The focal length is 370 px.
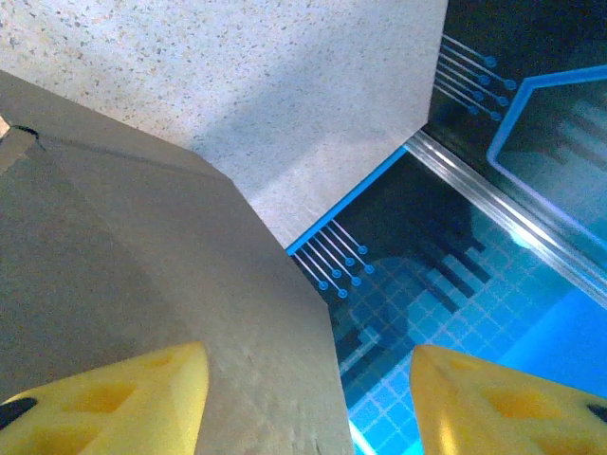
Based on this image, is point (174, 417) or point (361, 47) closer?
point (174, 417)

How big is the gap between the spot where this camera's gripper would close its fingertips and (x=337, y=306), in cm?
66.9

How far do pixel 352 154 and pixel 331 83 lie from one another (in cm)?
19.4

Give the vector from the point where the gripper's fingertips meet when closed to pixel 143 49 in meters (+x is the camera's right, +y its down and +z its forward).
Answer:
(-0.121, -0.167, 0.182)

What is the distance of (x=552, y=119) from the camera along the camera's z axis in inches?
19.97

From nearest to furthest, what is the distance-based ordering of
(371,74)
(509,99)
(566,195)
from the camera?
1. (371,74)
2. (509,99)
3. (566,195)

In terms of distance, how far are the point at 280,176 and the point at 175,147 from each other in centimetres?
21.7

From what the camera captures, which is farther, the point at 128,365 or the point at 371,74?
the point at 371,74

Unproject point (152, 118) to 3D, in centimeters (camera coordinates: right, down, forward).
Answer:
(-13.3, -9.5, 32.2)

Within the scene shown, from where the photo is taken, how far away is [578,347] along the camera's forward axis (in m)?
0.635

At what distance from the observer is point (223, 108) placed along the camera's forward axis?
368 mm

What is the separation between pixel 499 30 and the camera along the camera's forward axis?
47.2 cm

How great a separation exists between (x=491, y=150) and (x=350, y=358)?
465 mm

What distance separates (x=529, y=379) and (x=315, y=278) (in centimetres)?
70.8

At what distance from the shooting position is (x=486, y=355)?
0.662 meters

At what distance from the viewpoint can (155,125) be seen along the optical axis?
12.94 inches

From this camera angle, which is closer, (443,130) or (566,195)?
(566,195)

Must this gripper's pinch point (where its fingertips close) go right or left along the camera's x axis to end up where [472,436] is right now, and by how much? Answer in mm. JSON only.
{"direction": "right", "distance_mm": 27}

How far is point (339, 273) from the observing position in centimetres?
76.7

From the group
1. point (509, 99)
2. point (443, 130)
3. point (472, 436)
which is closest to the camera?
point (472, 436)

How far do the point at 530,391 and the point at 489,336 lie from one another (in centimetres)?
69.4

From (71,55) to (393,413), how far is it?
2.273 ft

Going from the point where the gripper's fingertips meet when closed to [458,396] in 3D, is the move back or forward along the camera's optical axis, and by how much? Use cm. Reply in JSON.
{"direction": "back", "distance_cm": 2.7}

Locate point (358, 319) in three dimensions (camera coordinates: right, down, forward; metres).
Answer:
(0.110, 0.184, 0.730)

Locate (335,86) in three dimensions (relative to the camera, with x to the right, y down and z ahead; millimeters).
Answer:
(40, -178, 467)

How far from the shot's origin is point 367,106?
553 millimetres

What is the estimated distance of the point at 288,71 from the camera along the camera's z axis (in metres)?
0.393
